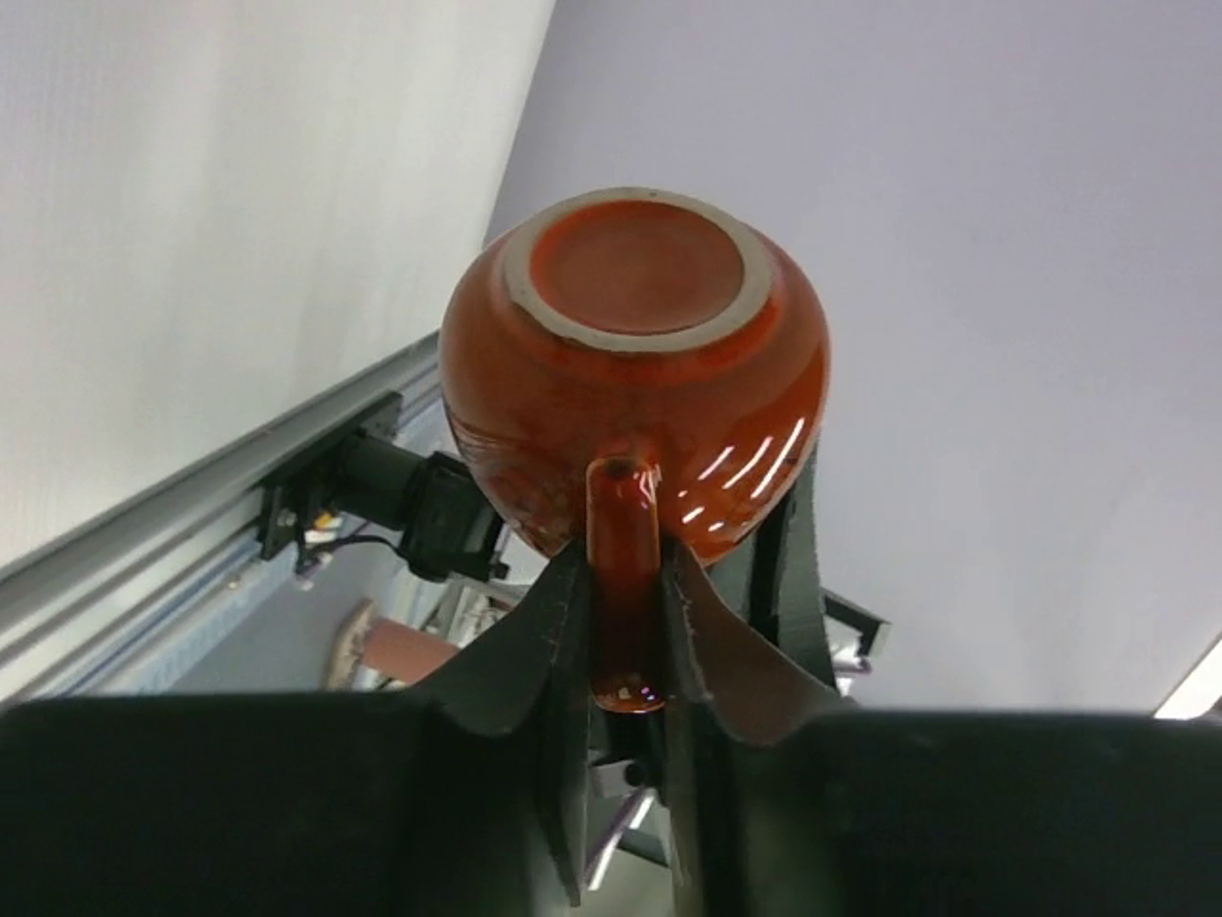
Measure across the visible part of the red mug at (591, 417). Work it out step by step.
Actual size ≈ 7.4 cm
Edges: (441, 329), (760, 516)
Size in the image = √((760 − 441)² + (516 − 329)²) = 370 px
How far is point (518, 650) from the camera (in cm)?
8.8
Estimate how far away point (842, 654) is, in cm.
49.4
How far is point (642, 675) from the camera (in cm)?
12.4
